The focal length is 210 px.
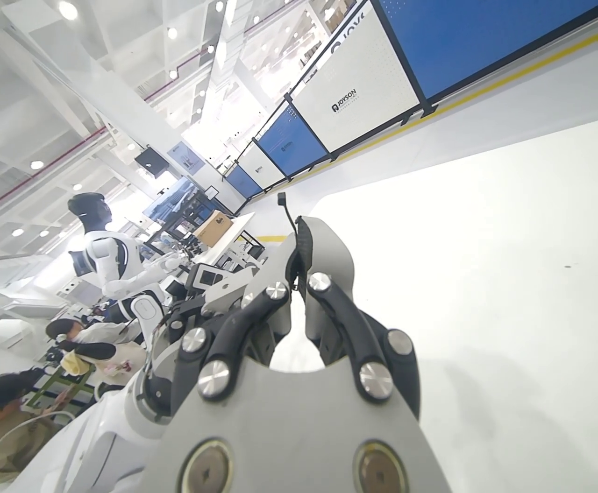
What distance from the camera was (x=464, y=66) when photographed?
5.740ft

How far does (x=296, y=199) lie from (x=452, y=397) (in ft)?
10.167

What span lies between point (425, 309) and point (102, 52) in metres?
4.903

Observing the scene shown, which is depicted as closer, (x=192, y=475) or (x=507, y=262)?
(x=192, y=475)

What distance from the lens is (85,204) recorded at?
115.0cm

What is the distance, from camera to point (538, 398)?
0.154 meters

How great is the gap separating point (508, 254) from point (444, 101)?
249.3 centimetres

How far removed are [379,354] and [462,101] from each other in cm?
248.3

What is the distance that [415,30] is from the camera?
1.717m

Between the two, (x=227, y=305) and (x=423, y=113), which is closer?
(x=227, y=305)

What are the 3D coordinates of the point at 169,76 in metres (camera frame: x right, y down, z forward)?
(-2.837, -3.074, 4.131)

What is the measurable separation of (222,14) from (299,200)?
160.15 inches

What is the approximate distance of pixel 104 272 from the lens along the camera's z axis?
1038 mm

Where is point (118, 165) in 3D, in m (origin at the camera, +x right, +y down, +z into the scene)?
(-3.847, -1.324, 4.130)

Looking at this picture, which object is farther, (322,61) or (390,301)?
(322,61)

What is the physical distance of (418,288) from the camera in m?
0.275

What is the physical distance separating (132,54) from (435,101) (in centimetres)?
455.6

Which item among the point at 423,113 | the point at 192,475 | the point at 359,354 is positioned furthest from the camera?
the point at 423,113

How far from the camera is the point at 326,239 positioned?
10.9 cm

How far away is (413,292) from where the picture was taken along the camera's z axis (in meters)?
0.276

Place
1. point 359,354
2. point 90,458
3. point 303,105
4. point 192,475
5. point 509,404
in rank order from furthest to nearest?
point 303,105
point 90,458
point 509,404
point 359,354
point 192,475

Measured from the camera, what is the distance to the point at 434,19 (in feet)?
5.307

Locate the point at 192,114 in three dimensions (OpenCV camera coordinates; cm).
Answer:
(-281.4, -273.0, 484.6)
